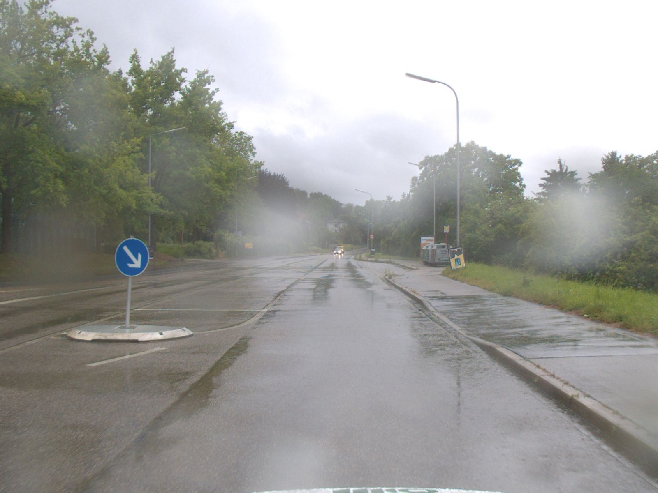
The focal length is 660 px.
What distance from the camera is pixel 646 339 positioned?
390 inches

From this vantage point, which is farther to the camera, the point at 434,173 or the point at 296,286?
the point at 434,173

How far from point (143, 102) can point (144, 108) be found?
18.7 inches

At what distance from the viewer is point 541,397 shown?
6.65 m

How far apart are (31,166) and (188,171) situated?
74.2 feet

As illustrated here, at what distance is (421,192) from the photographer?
71230 mm

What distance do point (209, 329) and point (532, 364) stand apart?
5680 mm

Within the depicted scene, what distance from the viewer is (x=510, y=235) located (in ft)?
146

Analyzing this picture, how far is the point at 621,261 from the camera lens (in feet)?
87.7

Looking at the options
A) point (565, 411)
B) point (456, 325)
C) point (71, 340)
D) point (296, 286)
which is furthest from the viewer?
point (296, 286)

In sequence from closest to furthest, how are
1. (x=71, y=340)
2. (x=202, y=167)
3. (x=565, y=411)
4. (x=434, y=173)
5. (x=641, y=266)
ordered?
(x=565, y=411)
(x=71, y=340)
(x=641, y=266)
(x=202, y=167)
(x=434, y=173)

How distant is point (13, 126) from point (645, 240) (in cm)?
2716

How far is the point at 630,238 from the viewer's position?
27.4 m

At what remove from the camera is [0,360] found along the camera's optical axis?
8649 mm

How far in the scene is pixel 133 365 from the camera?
8267 millimetres

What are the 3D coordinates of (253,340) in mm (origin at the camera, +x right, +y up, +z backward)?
(-1217, -1447, -10755)

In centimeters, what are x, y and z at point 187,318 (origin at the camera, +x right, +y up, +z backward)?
(-284, -137, -1344)

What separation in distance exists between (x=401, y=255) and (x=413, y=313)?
62.0 meters

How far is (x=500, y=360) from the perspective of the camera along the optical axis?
8576 millimetres

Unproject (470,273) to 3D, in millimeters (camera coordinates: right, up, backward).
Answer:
(5413, -988, -25174)

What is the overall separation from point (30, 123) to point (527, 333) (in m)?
28.0

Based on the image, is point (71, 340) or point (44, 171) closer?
point (71, 340)

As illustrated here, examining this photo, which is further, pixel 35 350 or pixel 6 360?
pixel 35 350
